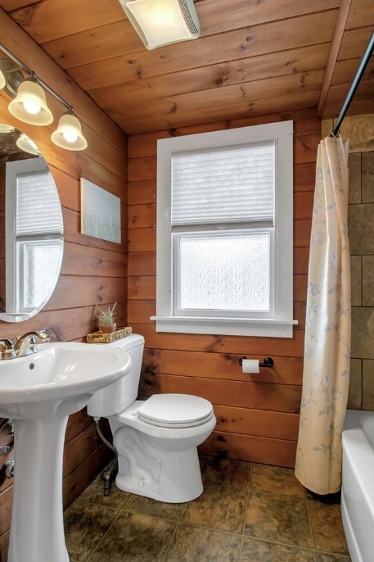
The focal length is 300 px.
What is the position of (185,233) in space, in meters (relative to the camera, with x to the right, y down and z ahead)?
(-0.01, -0.32, 2.05)

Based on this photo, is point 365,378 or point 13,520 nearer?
point 13,520

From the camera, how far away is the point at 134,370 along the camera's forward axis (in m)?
1.78

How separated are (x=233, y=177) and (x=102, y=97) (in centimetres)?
92

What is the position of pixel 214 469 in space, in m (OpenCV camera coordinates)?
(0.17, 1.16, 1.83)

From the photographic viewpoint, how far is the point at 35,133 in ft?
4.45

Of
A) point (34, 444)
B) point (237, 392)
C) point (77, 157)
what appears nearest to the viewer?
point (34, 444)

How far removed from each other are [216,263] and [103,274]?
74 centimetres

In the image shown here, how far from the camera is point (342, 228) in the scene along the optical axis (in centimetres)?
152

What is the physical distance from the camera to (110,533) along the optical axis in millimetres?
1356

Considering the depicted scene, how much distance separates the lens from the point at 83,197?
5.42ft

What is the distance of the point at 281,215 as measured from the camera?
1858 millimetres

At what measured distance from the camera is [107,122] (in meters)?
1.93

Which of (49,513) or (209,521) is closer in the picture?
(49,513)

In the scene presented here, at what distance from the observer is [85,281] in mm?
1690

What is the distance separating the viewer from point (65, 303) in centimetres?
154

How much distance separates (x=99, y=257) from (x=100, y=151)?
65 centimetres

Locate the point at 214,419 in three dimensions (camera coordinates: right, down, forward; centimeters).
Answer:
(15, 73, 158)

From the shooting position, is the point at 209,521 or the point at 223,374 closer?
the point at 209,521

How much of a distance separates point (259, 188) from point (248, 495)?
1785 millimetres

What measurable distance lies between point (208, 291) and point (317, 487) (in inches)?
48.0

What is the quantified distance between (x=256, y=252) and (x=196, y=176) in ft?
2.16

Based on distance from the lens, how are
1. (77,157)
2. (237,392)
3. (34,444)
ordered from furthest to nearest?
(237,392), (77,157), (34,444)
